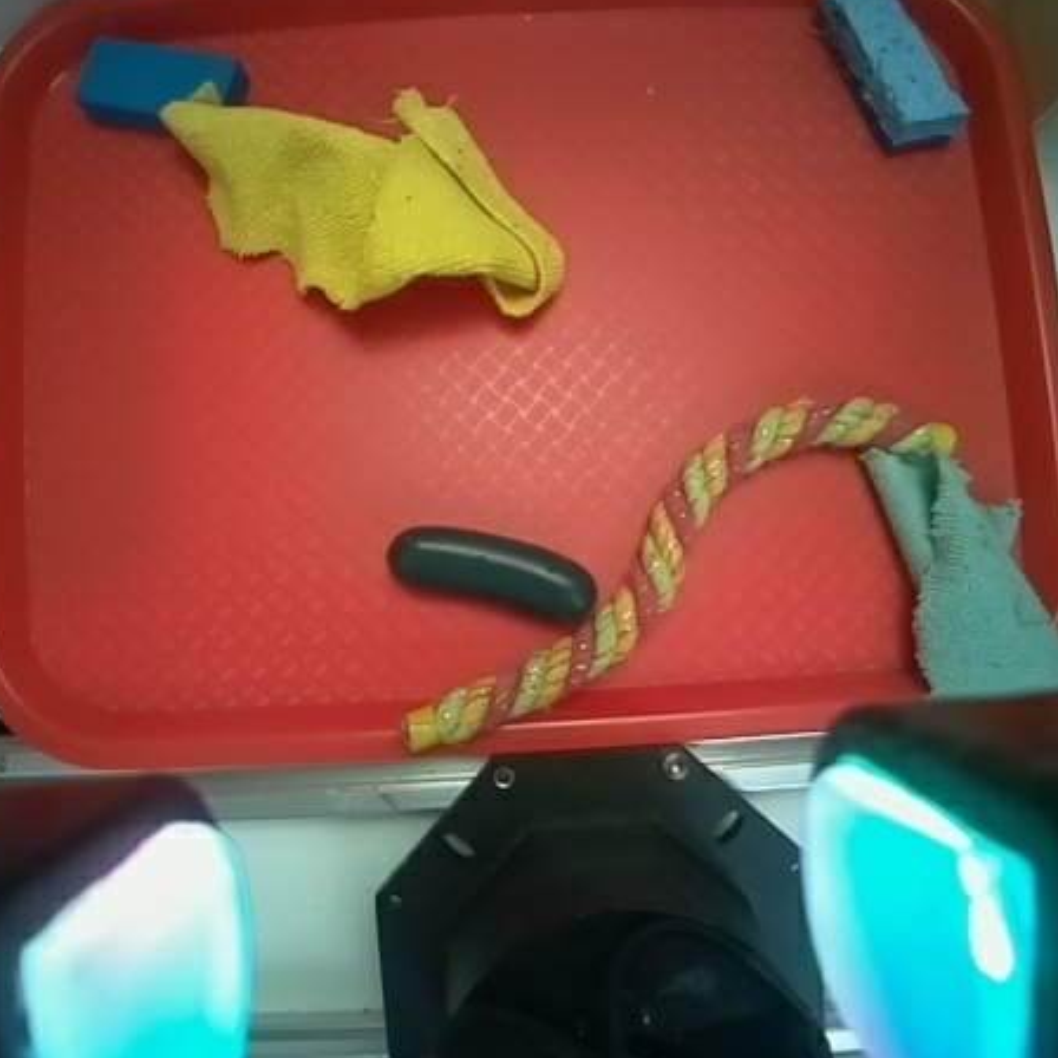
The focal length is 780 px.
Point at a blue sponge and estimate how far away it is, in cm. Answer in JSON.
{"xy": [893, 62], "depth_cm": 30.5}
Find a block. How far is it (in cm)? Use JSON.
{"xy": [159, 76], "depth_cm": 30.9}
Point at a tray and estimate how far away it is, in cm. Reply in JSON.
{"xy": [192, 487], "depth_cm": 30.8}
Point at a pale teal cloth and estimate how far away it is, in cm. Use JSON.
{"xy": [974, 584], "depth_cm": 29.2}
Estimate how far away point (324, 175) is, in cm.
29.7
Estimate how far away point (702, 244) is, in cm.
31.7
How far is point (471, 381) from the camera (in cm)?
31.3
